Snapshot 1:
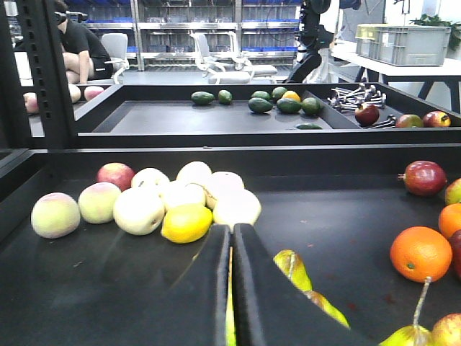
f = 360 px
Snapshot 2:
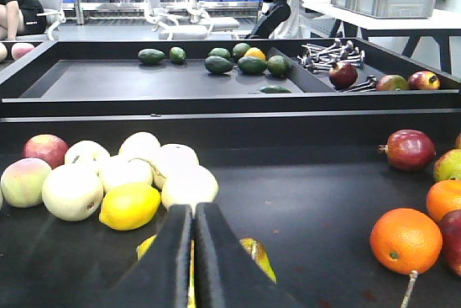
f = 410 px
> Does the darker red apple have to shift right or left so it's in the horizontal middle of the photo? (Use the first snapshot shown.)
Left.
